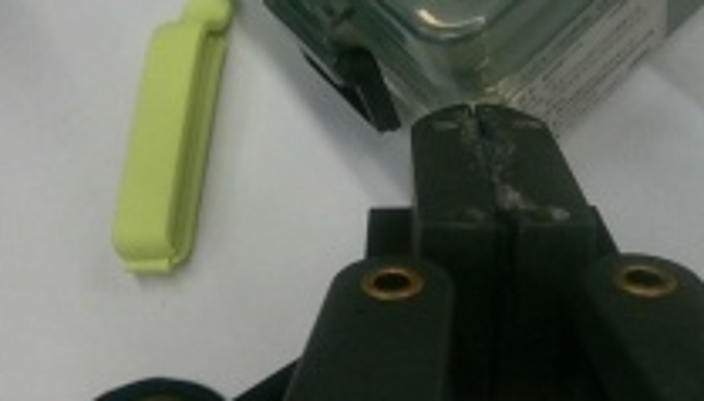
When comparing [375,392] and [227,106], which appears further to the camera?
[227,106]

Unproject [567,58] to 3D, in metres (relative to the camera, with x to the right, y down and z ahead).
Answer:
(0.033, -0.022, 0.109)

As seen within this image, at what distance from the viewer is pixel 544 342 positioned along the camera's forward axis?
81 millimetres

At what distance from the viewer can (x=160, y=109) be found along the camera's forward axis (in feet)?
0.512

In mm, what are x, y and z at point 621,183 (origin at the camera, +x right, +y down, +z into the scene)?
(48, -3, 126)

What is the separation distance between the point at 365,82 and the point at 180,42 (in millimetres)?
52

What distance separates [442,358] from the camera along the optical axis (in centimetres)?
6.5

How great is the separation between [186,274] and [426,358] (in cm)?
9.5

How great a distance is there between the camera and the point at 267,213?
5.91 inches

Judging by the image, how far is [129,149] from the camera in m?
0.155

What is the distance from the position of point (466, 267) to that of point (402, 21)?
3.7 centimetres

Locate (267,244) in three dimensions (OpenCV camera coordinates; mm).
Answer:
(-16, 9, 148)

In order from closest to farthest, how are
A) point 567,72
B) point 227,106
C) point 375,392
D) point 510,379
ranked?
point 375,392
point 510,379
point 567,72
point 227,106

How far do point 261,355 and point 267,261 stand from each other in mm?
18

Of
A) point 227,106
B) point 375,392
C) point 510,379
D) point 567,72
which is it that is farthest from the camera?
point 227,106

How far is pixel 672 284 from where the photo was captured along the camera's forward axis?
2.88 inches

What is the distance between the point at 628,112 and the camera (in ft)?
0.429

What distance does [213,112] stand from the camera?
0.163m

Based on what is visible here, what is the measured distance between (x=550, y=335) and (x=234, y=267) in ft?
0.266

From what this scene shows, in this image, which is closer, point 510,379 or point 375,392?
point 375,392

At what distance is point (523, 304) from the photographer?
0.080 metres

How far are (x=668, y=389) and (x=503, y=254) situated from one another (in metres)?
0.025

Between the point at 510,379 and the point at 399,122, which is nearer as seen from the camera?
the point at 510,379
